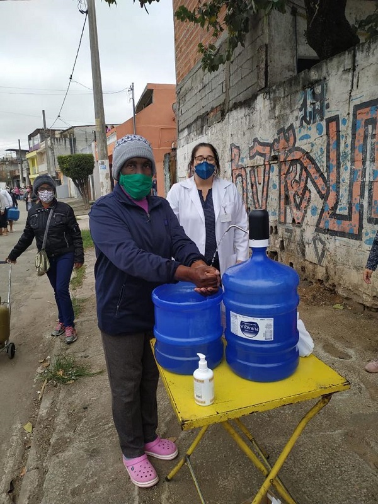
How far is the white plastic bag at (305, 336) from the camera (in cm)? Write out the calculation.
Endpoints: (300, 319), (301, 357)
Actual size ~ 18.2 cm
Apparent size = sqrt((301 - 300)**2 + (357 - 319)**2) = 38 px
Focal length ~ 360 px
Distance from the camera = focal length * actual size / apparent size = 360 * 18.2 / 38 = 172.4 cm
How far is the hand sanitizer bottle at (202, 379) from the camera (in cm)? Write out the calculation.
Endpoints: (202, 353), (204, 406)
Actual size ~ 20.7 cm
Apparent size = sqrt((204 - 202)**2 + (406 - 353)**2) = 53 px
Distance from the camera = focal length * actual size / apparent size = 360 * 20.7 / 53 = 140.6 cm
